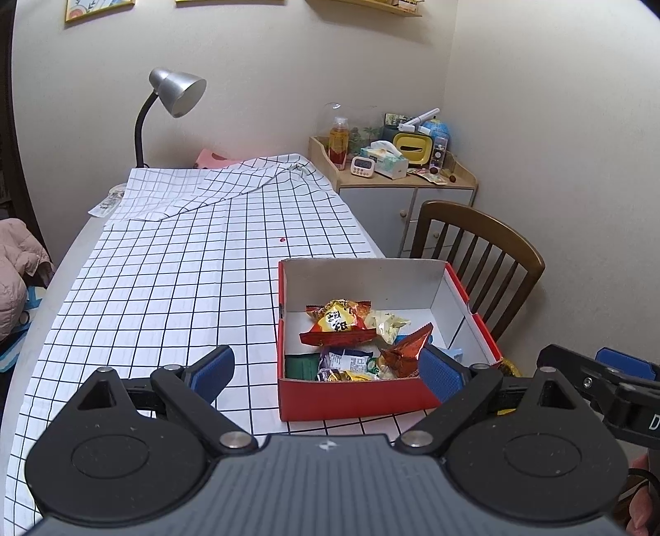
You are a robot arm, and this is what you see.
The depth of the red cardboard box seen at (351, 396) is 13 inches.
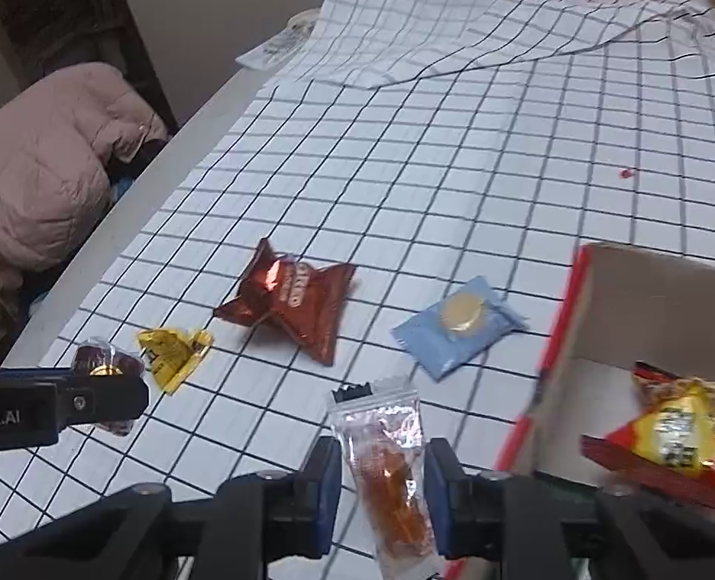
The depth of pixel (544, 460) is 13 inches.
